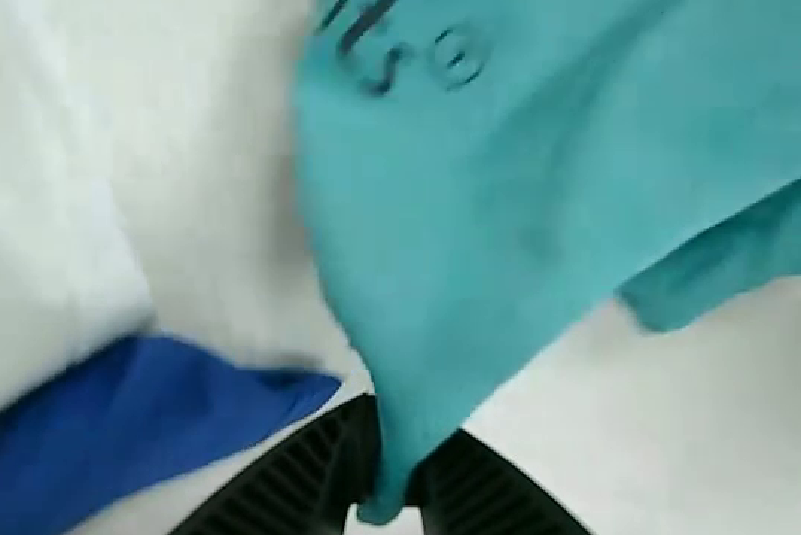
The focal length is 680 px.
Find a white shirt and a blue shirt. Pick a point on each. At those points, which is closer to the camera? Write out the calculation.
White shirt: at (20, 248), depth ≈ 20.3 cm
Blue shirt: at (79, 443), depth ≈ 18.1 cm
Comparison: 18.1 < 20.3
Closer: blue shirt
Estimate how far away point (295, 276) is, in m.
0.198
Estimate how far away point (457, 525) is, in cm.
9.9
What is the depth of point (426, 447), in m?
0.120
